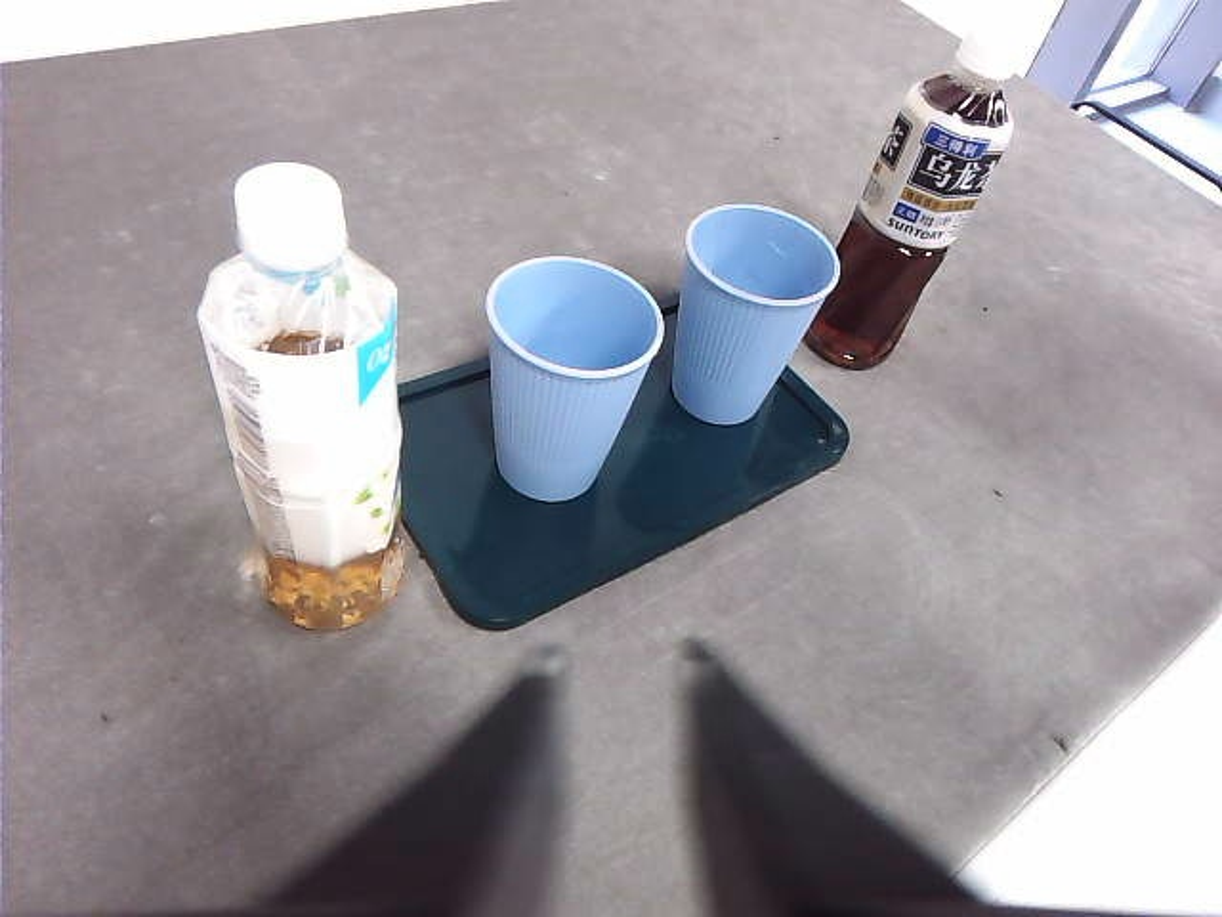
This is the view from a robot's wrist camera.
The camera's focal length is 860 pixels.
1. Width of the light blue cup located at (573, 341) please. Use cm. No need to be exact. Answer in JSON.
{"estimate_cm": 7}
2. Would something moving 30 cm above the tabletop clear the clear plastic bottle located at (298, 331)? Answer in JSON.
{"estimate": true}
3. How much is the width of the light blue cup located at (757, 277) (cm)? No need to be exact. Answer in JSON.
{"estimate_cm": 7}
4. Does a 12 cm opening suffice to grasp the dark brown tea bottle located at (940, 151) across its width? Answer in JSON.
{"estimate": true}
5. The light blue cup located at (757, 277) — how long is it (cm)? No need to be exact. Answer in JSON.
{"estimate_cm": 12}
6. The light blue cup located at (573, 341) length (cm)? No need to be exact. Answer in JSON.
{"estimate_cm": 12}
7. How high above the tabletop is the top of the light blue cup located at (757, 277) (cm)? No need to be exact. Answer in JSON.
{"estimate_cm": 11}
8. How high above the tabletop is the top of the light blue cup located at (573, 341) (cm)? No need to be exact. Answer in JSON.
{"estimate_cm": 11}
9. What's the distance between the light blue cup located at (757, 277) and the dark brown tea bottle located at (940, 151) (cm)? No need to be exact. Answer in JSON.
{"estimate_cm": 11}
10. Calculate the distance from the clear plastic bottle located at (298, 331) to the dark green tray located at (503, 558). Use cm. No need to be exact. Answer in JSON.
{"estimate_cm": 19}
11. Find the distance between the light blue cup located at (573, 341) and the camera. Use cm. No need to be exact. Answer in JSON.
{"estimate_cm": 45}
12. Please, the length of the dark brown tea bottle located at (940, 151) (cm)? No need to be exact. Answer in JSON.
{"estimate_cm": 21}
